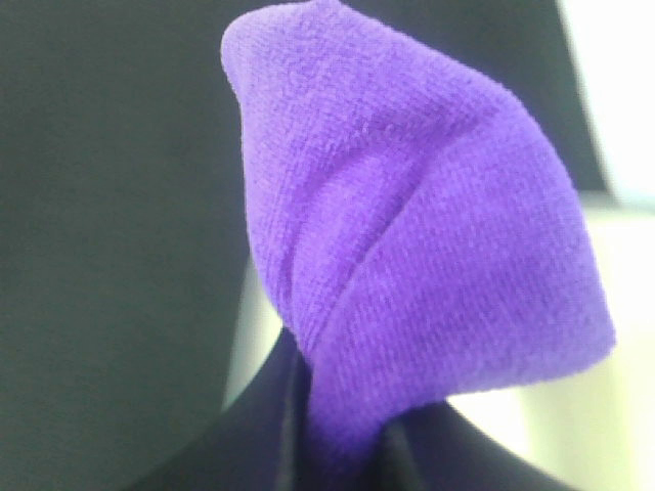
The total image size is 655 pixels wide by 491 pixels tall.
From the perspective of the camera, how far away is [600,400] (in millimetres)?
417

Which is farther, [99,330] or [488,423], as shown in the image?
[99,330]

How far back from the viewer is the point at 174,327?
46.7 centimetres

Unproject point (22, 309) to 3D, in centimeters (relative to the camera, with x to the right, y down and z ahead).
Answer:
(-28.4, 7.6, 48.0)

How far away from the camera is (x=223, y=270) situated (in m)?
0.486

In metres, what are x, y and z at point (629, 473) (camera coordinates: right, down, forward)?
(0.232, 0.188, 0.395)

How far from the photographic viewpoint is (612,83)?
54.8cm

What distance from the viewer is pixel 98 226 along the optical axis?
512 millimetres

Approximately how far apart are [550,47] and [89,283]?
0.539 m

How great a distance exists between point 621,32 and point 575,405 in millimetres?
415

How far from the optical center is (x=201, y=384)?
445 millimetres

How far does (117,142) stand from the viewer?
538mm

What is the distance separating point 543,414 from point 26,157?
1.789 feet

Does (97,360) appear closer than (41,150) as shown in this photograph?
Yes

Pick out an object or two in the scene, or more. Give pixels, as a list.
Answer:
- folded purple microfibre towel (410, 205)

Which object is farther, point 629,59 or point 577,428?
point 629,59

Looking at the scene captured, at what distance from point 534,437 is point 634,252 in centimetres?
19.2

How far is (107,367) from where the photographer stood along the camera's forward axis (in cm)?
45.6
